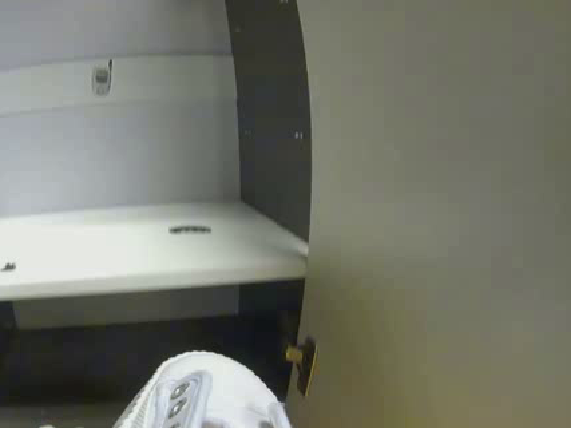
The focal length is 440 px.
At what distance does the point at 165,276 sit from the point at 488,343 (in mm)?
235

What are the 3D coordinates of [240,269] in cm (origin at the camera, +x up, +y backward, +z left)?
(-5.0, -34.2, 3.6)

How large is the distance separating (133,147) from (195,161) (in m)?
0.085

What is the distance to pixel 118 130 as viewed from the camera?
0.528 m

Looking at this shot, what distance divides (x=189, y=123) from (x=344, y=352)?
0.393 m

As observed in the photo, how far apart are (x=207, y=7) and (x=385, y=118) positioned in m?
0.415

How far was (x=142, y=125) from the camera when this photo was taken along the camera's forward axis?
540 mm

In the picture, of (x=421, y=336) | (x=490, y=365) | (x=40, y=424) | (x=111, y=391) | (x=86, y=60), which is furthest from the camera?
(x=86, y=60)

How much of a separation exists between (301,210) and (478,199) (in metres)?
0.219

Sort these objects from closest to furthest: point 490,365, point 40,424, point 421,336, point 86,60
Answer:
point 490,365 → point 421,336 → point 40,424 → point 86,60

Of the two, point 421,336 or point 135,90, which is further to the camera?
point 135,90

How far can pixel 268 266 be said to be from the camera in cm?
35.2

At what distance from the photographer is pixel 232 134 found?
1.925ft

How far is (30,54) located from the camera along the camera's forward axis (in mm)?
466

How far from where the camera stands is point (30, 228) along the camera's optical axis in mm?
418

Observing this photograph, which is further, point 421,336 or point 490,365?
point 421,336

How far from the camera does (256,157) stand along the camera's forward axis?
519mm

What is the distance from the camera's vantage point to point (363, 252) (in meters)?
0.290

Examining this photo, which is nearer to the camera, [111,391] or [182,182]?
[111,391]

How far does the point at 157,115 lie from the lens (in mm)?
545

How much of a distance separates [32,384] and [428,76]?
0.493 m

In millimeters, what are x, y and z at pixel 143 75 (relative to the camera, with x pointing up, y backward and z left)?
(213, -530, 166)

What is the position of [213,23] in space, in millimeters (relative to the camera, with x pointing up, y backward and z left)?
(303, -553, 71)
